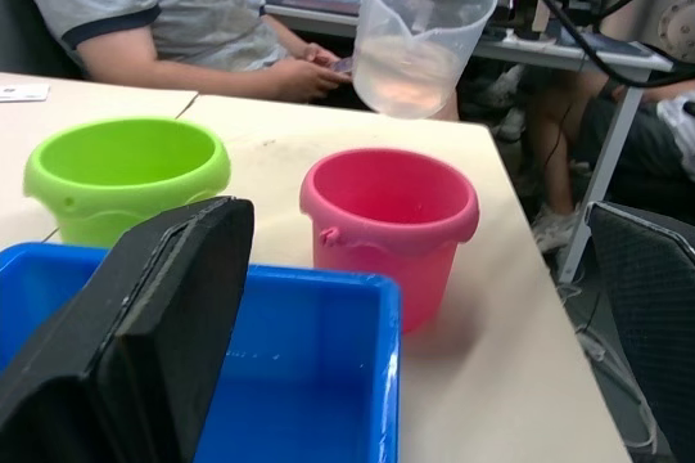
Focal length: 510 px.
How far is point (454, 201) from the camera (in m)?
0.383
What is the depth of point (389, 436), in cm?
19.2
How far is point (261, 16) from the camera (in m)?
1.193
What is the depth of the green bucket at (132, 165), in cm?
34.9
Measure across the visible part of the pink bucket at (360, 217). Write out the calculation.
Real size ≈ 10.7 cm
Edges: (302, 189), (452, 261)
Size in pixels = √((452 − 302)² + (261 − 189)²) = 166 px
